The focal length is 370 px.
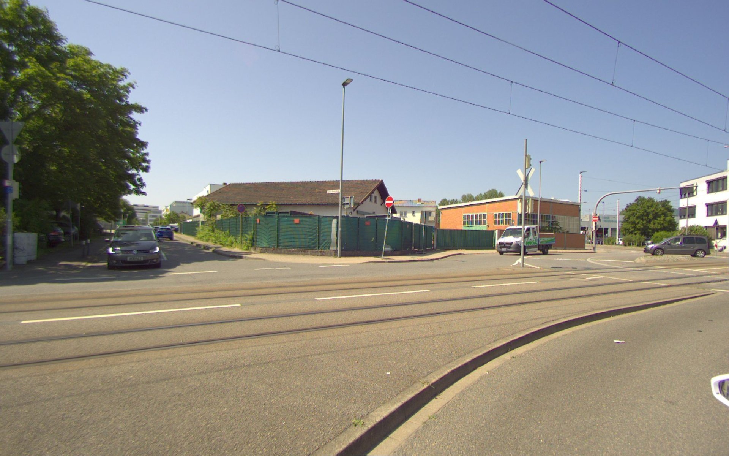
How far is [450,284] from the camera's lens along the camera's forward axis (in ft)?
31.1

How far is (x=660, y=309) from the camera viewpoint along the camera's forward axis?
24.6ft

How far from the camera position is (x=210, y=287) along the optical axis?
8.34 meters

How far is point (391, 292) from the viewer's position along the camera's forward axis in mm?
8135

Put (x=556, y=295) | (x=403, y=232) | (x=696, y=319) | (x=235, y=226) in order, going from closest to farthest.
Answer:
(x=696, y=319) < (x=556, y=295) < (x=403, y=232) < (x=235, y=226)

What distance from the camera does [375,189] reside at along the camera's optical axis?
45656 millimetres

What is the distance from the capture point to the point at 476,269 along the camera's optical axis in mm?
13901

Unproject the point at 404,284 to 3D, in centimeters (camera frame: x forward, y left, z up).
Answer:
(963, -96, -132)

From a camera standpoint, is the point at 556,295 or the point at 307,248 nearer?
the point at 556,295

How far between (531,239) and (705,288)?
66.2 ft

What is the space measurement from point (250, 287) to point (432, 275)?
5.73 meters

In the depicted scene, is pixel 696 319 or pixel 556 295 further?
pixel 556 295

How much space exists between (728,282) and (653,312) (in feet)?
25.3

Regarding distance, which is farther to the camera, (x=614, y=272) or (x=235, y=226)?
(x=235, y=226)

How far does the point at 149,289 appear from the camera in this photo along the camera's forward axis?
309 inches

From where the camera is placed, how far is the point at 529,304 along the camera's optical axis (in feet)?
24.1

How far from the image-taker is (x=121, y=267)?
13.3 meters

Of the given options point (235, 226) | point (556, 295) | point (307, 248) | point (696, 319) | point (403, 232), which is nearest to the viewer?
point (696, 319)

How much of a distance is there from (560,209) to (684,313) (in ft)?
142

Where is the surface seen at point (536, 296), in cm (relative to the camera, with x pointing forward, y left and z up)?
(830, -376, -139)

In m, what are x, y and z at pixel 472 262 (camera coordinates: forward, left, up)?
(18.16, -5.10, -1.49)

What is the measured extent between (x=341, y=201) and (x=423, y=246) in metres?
11.9

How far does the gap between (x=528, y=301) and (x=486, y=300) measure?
809 millimetres
